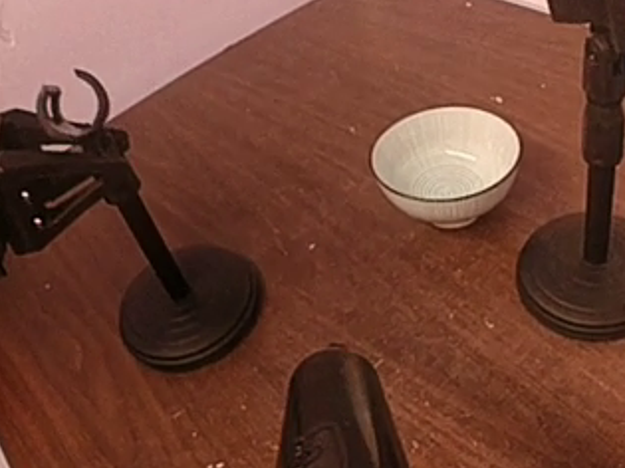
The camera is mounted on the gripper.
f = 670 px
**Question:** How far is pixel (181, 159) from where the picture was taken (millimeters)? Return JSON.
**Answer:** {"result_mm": 667}

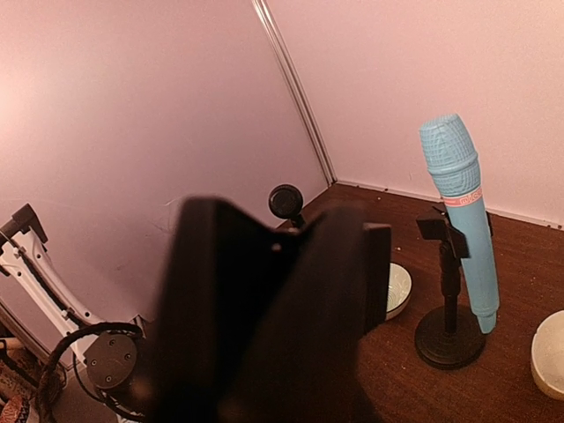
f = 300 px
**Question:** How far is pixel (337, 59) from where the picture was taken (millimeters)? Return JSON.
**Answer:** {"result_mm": 686}

